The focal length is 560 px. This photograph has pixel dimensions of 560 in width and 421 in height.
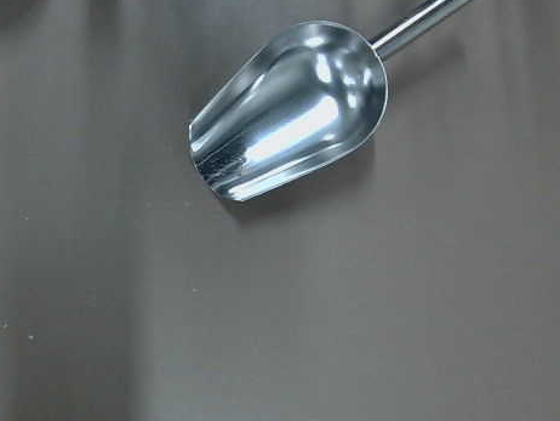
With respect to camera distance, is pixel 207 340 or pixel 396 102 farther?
pixel 396 102

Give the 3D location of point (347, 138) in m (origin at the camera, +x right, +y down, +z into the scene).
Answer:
(0.047, -0.050, 0.394)

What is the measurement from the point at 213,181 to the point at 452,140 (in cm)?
18.3

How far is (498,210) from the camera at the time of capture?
0.427 m

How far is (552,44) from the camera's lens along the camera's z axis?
447 millimetres

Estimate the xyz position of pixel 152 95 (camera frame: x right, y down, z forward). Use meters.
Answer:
(-0.095, -0.086, 0.410)

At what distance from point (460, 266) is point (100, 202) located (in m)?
0.266

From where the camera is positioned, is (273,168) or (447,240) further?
(447,240)

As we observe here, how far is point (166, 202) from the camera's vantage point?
403 mm

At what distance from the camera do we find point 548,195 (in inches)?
17.03

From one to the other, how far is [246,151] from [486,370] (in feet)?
0.757

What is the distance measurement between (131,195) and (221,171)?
0.068 metres

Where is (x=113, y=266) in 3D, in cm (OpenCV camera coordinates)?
(-11.9, 4.0, 39.4)

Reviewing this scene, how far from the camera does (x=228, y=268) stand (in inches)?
15.84

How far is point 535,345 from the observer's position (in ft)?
1.373

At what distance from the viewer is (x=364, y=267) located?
0.413 meters

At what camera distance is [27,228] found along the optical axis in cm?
39.1

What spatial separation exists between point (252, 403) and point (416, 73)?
0.271m

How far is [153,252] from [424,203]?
0.663 ft

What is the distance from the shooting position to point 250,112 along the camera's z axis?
0.393 m
